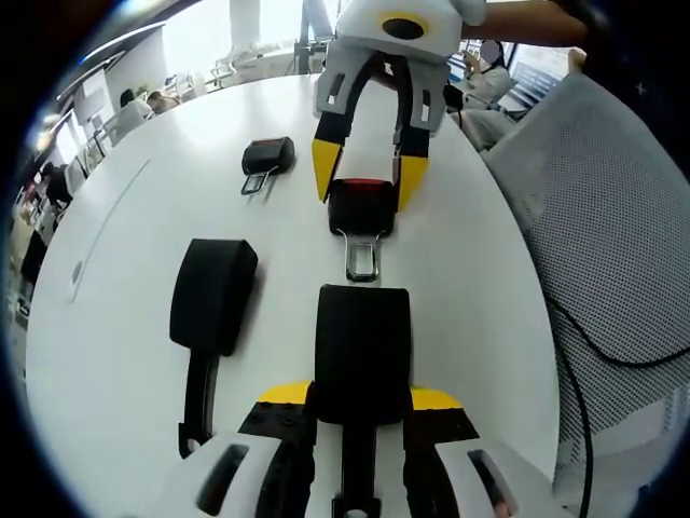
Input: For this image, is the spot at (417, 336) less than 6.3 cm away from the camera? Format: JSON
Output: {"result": false}
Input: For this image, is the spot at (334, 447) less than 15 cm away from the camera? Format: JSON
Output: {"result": true}
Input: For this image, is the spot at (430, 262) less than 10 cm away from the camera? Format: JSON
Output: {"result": false}
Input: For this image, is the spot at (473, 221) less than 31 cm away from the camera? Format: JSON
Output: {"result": true}
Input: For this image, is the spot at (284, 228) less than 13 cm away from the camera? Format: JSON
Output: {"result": false}
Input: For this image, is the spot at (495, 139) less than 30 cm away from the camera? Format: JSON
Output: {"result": false}
